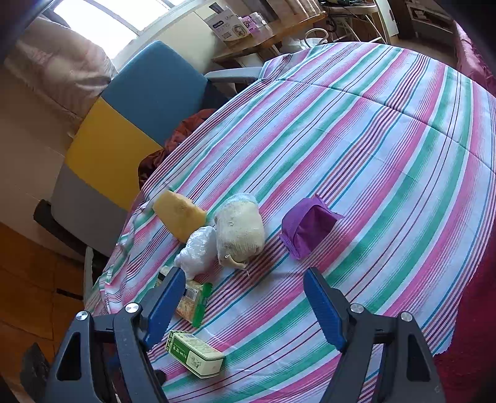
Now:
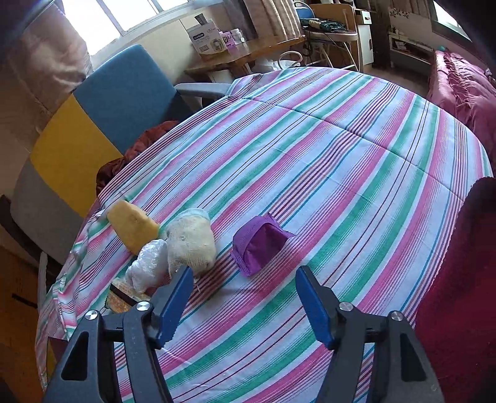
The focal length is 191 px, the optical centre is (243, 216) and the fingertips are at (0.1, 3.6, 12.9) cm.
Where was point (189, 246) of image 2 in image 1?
[237, 231]
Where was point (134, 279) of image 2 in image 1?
[183, 267]
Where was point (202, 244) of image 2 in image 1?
[251, 229]
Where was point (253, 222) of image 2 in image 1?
[301, 205]
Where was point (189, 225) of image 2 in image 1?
[236, 211]
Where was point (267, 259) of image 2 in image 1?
[316, 242]
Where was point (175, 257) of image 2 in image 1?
[224, 243]
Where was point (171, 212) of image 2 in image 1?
[218, 198]
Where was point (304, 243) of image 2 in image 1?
[352, 225]
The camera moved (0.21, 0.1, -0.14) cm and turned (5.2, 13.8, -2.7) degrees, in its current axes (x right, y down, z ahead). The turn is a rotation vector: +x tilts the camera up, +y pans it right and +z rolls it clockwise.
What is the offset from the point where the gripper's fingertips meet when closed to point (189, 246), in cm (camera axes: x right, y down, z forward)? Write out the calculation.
Same point in image 1: (237, 231)
Lens distortion: small
With the camera's turn undone = (237, 231) rotated by (-5.2, -13.8, 2.7) degrees = (188, 248)
Shift in y = 248 - 246 = 2 px, too small to triangulate
Depth ≈ 17.8 cm
Right of the camera ≈ -5.3 cm
Down from the camera ≈ 2.9 cm
From the fingertips = (right, down, depth) - fingertips = (-5.3, 2.9, 17.8) - (0.1, 3.6, 12.9) = (-5.4, -0.7, 4.9) cm
Would the fingertips close on that exact spot? no
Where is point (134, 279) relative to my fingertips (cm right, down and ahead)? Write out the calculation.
Same point in image 1: (183, 267)
Lens distortion: too large to triangulate
Depth ≈ 19.3 cm
Right of the camera ≈ -13.1 cm
Down from the camera ≈ 7.5 cm
From the fingertips = (right, down, depth) - fingertips = (-13.1, 7.5, 19.3) - (0.1, 3.6, 12.9) = (-13.2, 3.9, 6.4) cm
Would the fingertips close on that exact spot? no
